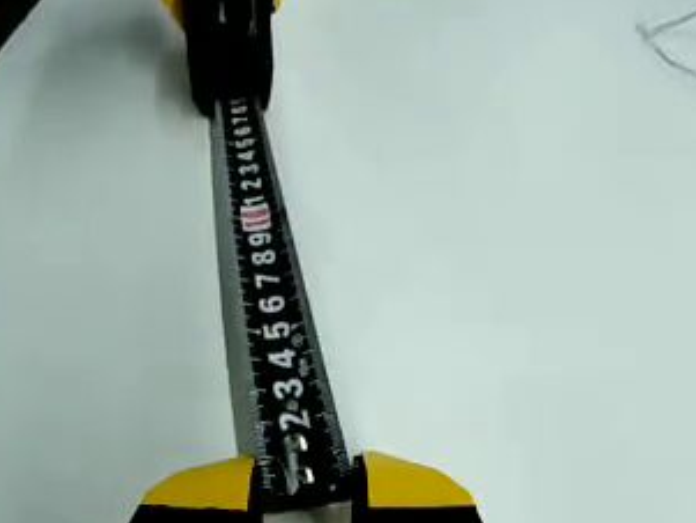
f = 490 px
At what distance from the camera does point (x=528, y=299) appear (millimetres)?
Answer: Point (x=528, y=299) sits about 179 mm away.
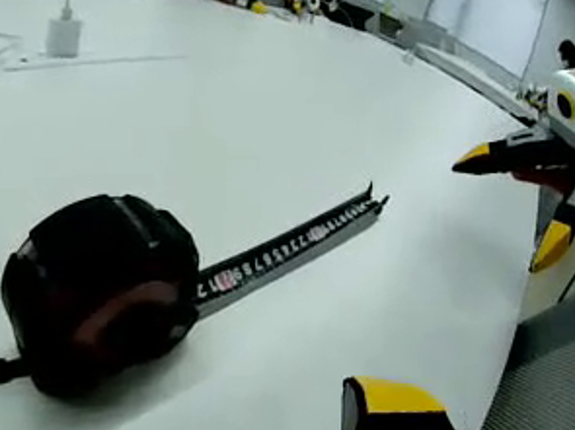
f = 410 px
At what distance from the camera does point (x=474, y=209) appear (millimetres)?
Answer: Point (x=474, y=209) sits about 537 mm away.
